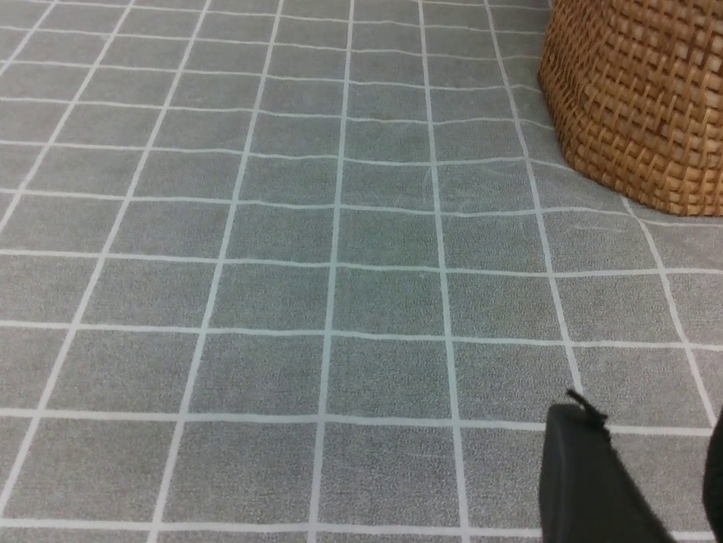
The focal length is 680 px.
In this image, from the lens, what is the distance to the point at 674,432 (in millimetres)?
243

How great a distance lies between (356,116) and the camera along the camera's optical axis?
382mm

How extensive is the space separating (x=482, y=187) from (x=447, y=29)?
0.17 meters

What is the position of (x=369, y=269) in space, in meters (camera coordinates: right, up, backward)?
(0.003, 0.001, -0.297)

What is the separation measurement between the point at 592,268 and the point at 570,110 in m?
0.10

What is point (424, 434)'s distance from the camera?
0.786 ft

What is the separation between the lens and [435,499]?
0.22 meters

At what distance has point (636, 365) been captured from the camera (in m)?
0.27

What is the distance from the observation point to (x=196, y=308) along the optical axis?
27.7 centimetres

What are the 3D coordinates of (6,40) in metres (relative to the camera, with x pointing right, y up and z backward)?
(-0.212, 0.138, -0.422)

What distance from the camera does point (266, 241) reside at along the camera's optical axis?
307 mm

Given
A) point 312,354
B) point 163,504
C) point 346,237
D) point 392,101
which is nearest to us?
point 163,504

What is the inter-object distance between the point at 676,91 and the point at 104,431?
0.879 ft

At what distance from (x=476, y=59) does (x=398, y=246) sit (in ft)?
0.60

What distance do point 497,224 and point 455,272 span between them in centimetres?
4.0

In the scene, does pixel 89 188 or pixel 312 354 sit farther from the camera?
pixel 89 188

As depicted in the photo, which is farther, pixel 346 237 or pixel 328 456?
pixel 346 237

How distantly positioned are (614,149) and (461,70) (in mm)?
128

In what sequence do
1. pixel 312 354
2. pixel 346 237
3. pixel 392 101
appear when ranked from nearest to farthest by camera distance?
pixel 312 354 < pixel 346 237 < pixel 392 101

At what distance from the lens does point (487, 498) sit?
223 millimetres

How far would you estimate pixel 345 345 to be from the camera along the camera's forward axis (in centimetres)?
26.6

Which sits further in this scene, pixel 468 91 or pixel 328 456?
pixel 468 91

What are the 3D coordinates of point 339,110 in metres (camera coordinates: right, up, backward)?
(-0.012, 0.090, -0.385)
